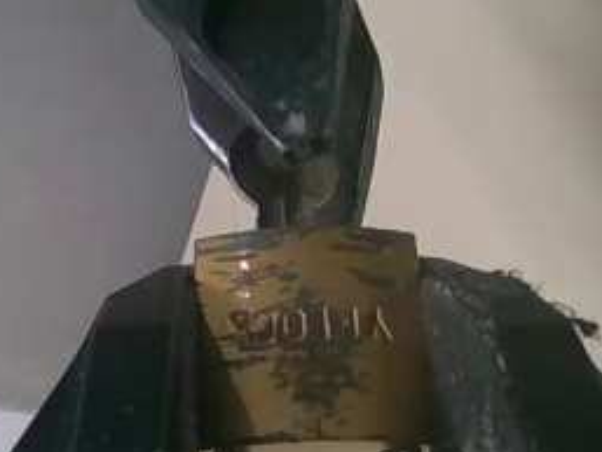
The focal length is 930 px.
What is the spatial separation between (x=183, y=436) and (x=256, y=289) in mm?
24

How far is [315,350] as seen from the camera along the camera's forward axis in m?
0.089

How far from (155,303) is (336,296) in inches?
0.69

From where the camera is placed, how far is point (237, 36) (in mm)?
97

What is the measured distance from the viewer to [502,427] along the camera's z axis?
0.235 feet

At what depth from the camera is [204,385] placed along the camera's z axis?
9.0 cm

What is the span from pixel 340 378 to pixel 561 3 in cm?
19.6

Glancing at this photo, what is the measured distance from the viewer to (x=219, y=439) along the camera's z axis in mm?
90

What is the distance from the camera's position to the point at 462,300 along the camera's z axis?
85mm

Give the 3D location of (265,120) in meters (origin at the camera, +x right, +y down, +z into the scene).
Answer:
(-0.004, -0.011, 0.099)

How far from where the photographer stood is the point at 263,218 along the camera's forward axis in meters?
0.110

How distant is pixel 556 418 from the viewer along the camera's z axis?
0.069 meters

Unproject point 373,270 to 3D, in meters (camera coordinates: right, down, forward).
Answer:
(0.007, 0.004, 0.093)

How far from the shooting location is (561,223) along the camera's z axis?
0.244m

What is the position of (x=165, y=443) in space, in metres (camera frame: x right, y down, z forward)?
(-0.010, 0.016, 0.067)
